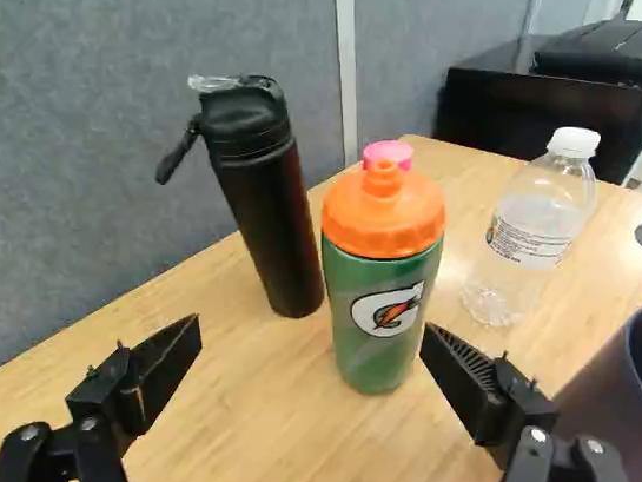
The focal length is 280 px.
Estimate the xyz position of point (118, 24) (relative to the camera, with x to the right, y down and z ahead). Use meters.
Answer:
(-0.226, -0.241, 0.315)

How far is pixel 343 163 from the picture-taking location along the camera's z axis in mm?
659

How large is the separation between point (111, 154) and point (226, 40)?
0.220 meters

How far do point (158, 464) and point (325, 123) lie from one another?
58.1cm

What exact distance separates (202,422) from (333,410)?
5.21 inches

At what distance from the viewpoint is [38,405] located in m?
0.285

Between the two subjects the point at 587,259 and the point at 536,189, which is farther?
the point at 587,259

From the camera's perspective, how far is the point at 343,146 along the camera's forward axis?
63.9cm

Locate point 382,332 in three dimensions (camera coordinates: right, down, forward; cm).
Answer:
(4.2, 6.4, 19.2)

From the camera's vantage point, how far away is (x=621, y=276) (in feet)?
1.139

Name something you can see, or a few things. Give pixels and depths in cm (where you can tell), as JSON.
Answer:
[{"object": "green bottle", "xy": [376, 363], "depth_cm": 22.4}, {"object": "wooden table", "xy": [242, 441], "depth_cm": 24.6}, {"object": "clear bottle", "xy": [564, 183]}, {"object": "printed label", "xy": [525, 245], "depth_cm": 24.2}, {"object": "white logo", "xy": [388, 310], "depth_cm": 17.3}]

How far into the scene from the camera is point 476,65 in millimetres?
769

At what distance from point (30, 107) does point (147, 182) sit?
0.452ft

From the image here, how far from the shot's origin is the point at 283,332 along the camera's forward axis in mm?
333

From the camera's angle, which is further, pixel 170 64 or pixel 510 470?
pixel 170 64

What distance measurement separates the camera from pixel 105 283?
406 millimetres

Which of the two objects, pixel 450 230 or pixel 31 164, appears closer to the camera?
pixel 31 164

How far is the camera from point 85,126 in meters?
0.327
